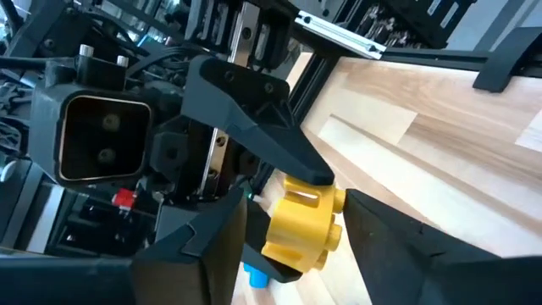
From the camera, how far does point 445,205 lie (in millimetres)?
238

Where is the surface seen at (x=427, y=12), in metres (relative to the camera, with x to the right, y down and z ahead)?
(0.282, -0.260, 0.495)

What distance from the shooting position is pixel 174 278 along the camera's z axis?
0.045 meters

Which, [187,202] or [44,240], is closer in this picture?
[187,202]

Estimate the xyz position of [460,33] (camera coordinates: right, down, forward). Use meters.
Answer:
(0.925, -0.600, 1.336)

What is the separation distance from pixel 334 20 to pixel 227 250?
0.546 m

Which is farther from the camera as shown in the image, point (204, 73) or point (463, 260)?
point (204, 73)

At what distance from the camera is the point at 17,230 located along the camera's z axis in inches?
151.22

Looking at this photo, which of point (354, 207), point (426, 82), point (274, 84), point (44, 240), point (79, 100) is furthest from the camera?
point (44, 240)

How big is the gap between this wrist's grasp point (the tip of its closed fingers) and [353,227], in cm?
2.4

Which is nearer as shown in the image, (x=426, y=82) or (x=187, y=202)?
(x=187, y=202)

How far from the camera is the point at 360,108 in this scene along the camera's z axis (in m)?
0.391

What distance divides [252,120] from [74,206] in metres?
4.930

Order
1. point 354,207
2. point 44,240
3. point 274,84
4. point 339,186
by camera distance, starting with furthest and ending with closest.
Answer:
1. point 44,240
2. point 339,186
3. point 274,84
4. point 354,207

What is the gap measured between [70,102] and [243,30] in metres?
0.091

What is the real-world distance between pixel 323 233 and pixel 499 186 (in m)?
0.194

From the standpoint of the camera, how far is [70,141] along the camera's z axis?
0.419ft

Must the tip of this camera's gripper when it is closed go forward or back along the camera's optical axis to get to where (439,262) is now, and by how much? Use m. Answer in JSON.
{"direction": "back", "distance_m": 0.054}

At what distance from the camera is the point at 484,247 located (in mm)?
202

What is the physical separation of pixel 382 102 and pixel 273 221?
31.1 cm

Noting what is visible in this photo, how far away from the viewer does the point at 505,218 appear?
0.199 m

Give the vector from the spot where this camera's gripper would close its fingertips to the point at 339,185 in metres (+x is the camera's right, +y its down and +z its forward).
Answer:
(0.079, 0.022, 0.257)

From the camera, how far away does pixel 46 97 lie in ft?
0.421

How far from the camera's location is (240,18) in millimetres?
144

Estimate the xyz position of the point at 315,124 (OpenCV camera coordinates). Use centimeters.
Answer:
(7.5, -5.4, 48.0)

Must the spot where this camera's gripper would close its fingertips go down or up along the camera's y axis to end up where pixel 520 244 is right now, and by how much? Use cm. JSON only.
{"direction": "down", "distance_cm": 4.2}
